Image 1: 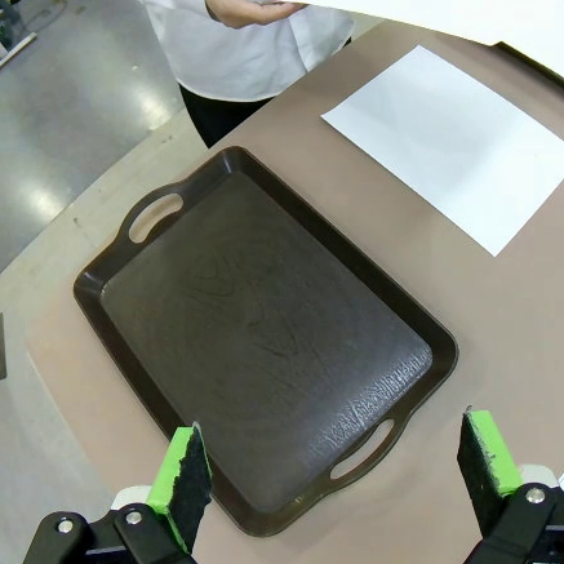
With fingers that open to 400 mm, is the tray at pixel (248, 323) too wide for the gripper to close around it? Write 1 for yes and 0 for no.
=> 0
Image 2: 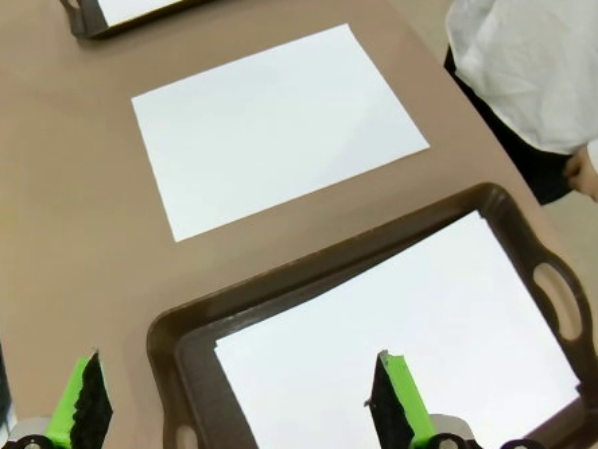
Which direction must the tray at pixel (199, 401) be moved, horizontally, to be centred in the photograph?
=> right
